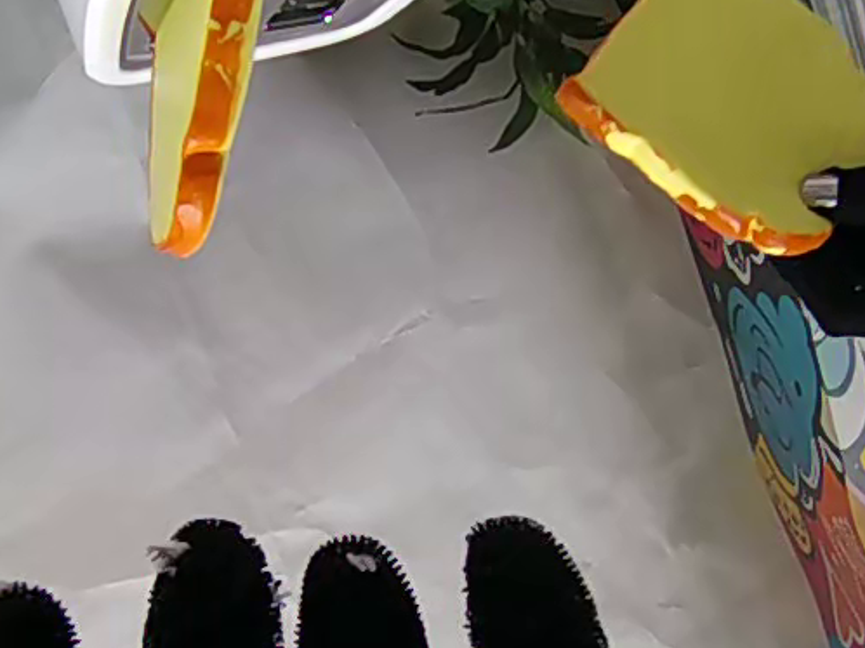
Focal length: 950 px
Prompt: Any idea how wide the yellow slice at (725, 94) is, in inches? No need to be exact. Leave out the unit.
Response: 4

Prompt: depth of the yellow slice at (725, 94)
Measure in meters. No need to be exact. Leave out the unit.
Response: 0.41

